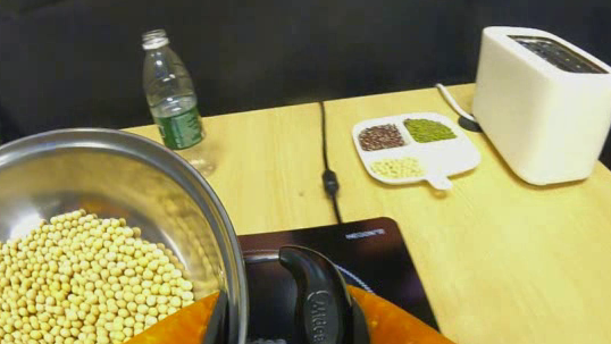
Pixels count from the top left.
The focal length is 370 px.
Is pixel 268,106 farther from the camera than the white toaster at 547,101? Return JSON. -> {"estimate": true}
Which of the black induction cooktop at 382,262 or pixel 371,2 is the shorter distance from the camera? Return JSON. -> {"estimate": "black induction cooktop at 382,262"}
how far behind pixel 462,338, depth-wise, is pixel 402,116 (cm)? Return JSON. -> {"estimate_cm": 29.7}
In this image, is pixel 215,134 over 30 cm away from the camera? Return JSON. -> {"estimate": true}
camera to pixel 7,27 distance pls
In cm, please. Return JSON. -> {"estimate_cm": 52.8}
For this image, determine the depth of pixel 226,126. In cm, please. Return JSON. -> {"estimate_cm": 61.8}
If you stretched a string from the white toaster at 547,101 straight to the black induction cooktop at 382,262, how long would it be (cm)? Return JSON. -> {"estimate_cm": 26.3}
